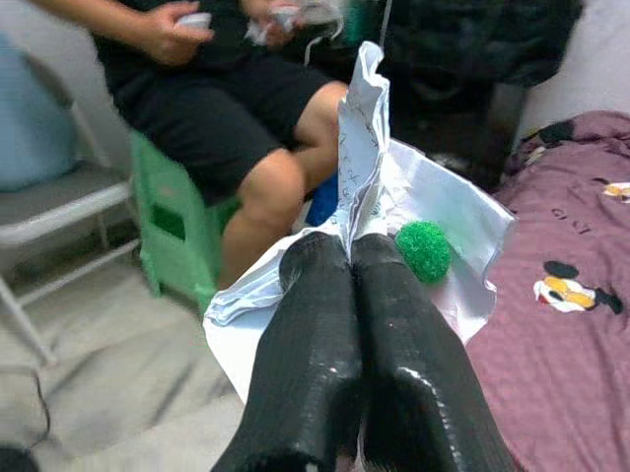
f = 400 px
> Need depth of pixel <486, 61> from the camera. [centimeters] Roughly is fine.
91 centimeters
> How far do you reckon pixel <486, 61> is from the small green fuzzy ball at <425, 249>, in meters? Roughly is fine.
0.96 meters
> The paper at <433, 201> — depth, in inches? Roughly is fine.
5 inches
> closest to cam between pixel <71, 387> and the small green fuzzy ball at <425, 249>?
the small green fuzzy ball at <425, 249>
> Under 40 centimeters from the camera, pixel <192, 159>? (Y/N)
N
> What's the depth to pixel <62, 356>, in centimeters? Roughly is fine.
107 centimeters
